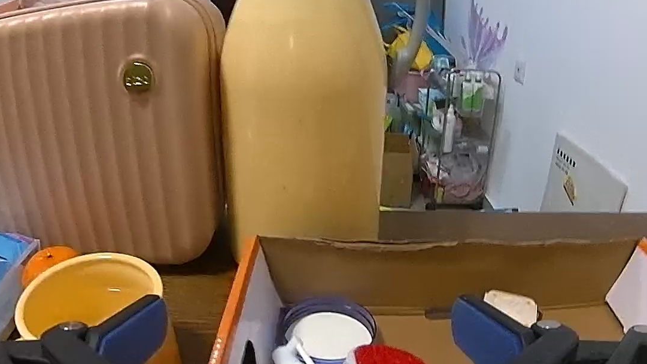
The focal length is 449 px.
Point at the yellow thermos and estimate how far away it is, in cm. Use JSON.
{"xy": [307, 102], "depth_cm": 32.3}
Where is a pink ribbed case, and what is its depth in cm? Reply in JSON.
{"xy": [68, 125], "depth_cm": 31.7}
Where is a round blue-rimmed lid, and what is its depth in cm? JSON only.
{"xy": [330, 332], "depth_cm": 31.1}
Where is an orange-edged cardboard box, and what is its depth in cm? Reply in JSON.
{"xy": [444, 269], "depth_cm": 32.3}
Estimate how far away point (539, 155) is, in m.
1.479
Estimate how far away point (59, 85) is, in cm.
30.3
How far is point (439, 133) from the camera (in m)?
2.016
